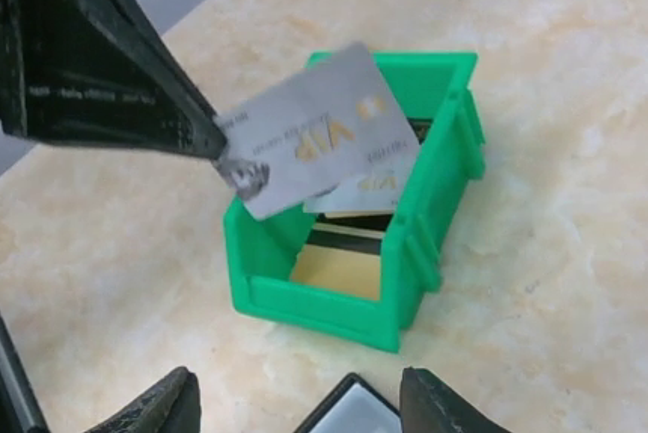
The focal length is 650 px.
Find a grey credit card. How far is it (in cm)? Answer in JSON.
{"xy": [321, 130], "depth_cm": 27.4}
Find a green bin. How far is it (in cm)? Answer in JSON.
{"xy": [428, 77], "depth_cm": 41.2}
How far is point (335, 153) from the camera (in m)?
0.28
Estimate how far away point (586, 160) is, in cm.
41.6
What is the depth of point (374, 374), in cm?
40.1
